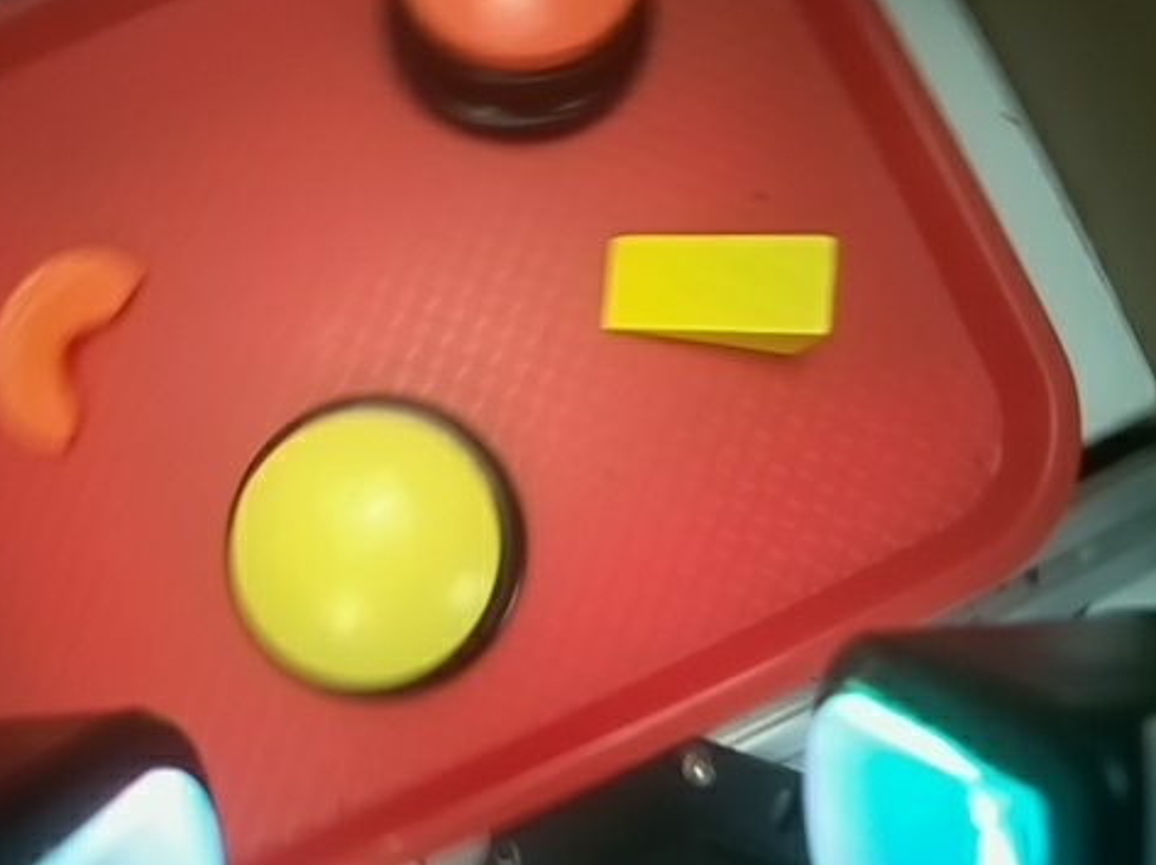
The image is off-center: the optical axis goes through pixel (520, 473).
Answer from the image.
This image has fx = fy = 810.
Prompt: Give the 3D coordinates of the crescent relative to the camera origin, in meters, with the axis convention x right, y down, z forward.
Response: -0.144, -0.041, 0.242

Prompt: pos of the wedge relative to cam, x right, y down, z forward, in meters
Response: 0.062, -0.055, 0.241

Prompt: Tell me the coordinates of the yellow button in the camera's frame of reference, where the axes are x right, y down, z forward, in meters.
Response: -0.039, 0.020, 0.211

